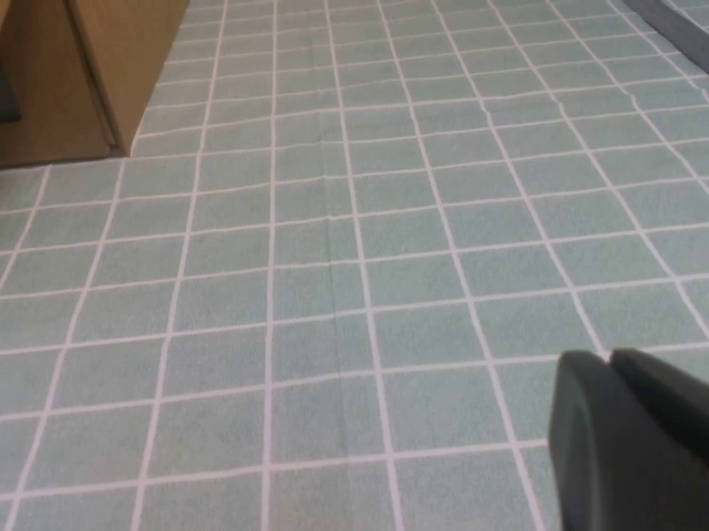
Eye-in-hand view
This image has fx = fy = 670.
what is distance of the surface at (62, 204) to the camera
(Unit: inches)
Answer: 16.3 in
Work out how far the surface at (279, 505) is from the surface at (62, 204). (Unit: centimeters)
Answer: 25.8 cm
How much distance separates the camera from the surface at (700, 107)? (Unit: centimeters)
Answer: 44.8 cm
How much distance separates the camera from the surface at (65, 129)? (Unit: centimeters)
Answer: 43.3 cm
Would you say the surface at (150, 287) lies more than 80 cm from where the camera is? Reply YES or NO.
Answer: NO
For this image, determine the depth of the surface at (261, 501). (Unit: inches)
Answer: 9.8 in
